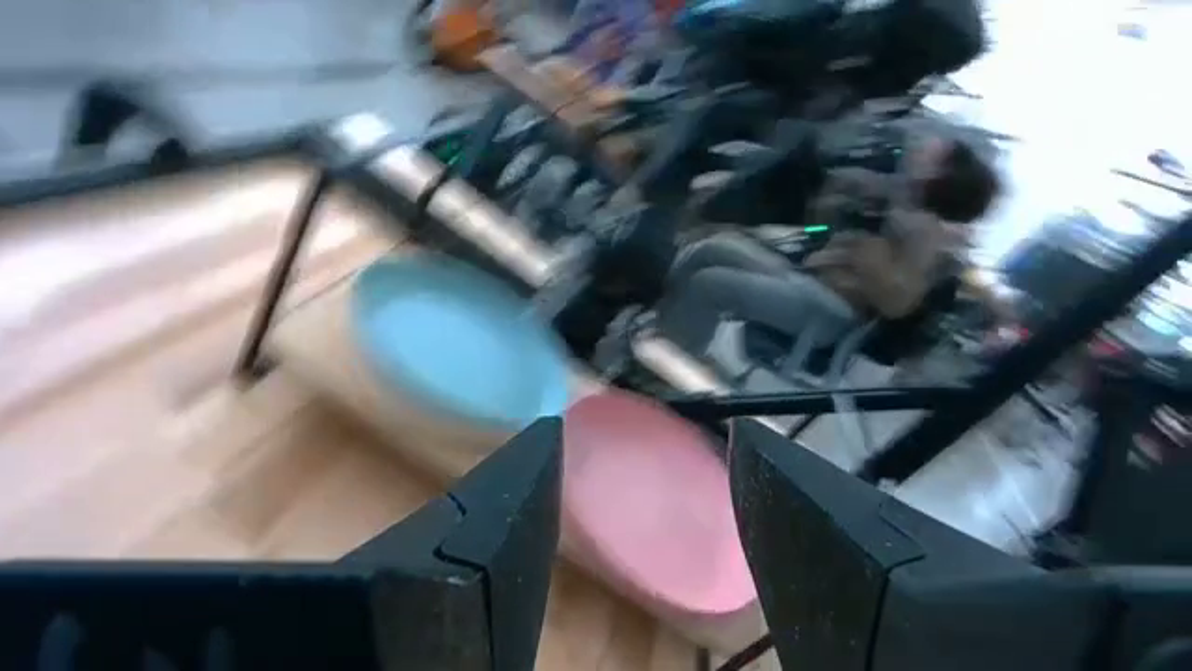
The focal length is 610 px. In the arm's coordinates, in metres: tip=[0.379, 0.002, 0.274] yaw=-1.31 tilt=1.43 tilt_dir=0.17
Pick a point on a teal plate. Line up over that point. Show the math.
Teal plate: pixel (457, 345)
Where the gripper would land: below the image
Error right in the image ≈ -0.011 m
Error up in the image ≈ 0.334 m
Image right, in the arm's axes = (cos(yaw), sin(yaw)) = (cos(-1.31), sin(-1.31)) = (0.258, -0.966)
Image up, in the arm's axes = (-sin(yaw), cos(yaw)) = (0.966, 0.258)
Move = error right × image right + error up × image up = -0.011 × (0.258, -0.966) + 0.334 × (0.966, 0.258) = (0.320, 0.097) m
New position = tip + move = (0.379, 0.002) + (0.320, 0.097) = (0.699, 0.099) m
Distance to move = √(0.320² + 0.097²) = 0.334 m
Lined up before moving (within 0.02 m)? 0.334 ≥ 0.02, so no
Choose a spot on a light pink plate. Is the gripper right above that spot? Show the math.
Light pink plate: pixel (652, 504)
Where the gripper would land: below the image
Error right in the image ≈ 0.181 m
Error up in the image ≈ 0.271 m
Image right, in the arm's axes = (cos(yaw), sin(yaw)) = (cos(-1.31), sin(-1.31)) = (0.258, -0.966)
Image up, in the arm's axes = (-sin(yaw), cos(yaw)) = (0.966, 0.258)
Move = error right × image right + error up × image up = 0.181 × (0.258, -0.966) + 0.271 × (0.966, 0.258) = (0.308, -0.105) m
New position = tip + move = (0.379, 0.002) + (0.308, -0.105) = (0.687, -0.103) m
Distance to move = √(0.308² + (-0.105)²) = 0.325 m
Lined up (within 0.02 m)? 0.325 ≥ 0.02, so no
